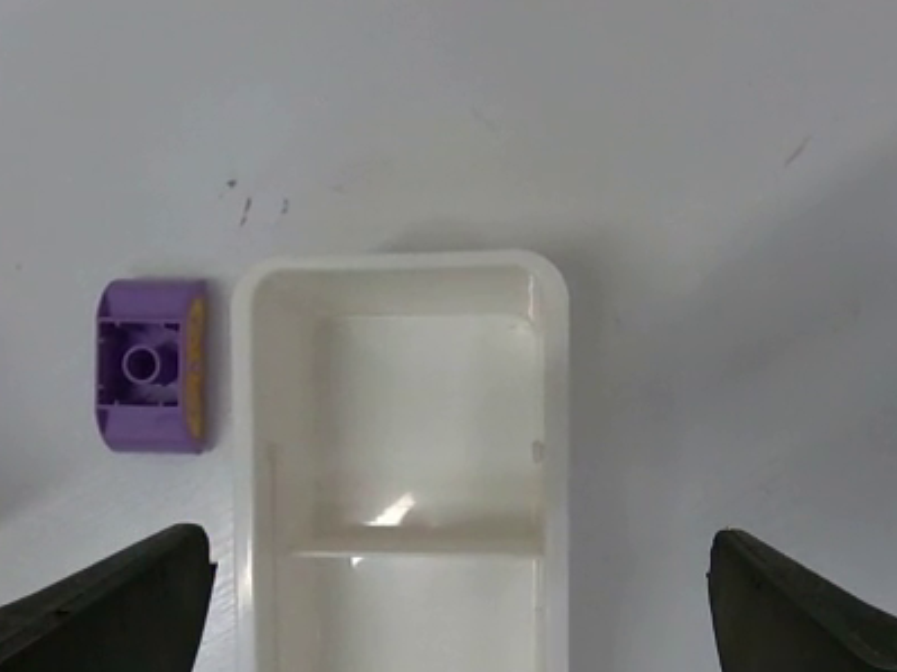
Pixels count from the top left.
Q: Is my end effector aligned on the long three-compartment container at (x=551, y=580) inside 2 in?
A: No.
